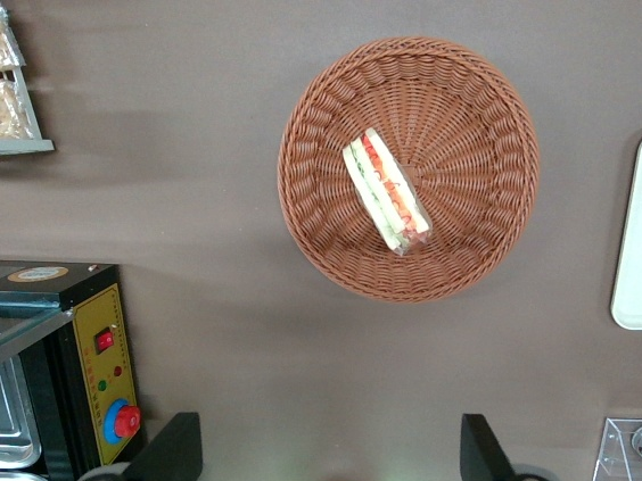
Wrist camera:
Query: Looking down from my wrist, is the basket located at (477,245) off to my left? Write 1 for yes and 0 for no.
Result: 0
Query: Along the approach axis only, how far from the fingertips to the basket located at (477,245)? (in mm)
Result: 391 millimeters
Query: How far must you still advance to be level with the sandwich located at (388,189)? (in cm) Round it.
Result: 32 centimeters
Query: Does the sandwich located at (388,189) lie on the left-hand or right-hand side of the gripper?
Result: right
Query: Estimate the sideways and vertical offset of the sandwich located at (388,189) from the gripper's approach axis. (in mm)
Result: right 36 millimeters / up 95 millimeters
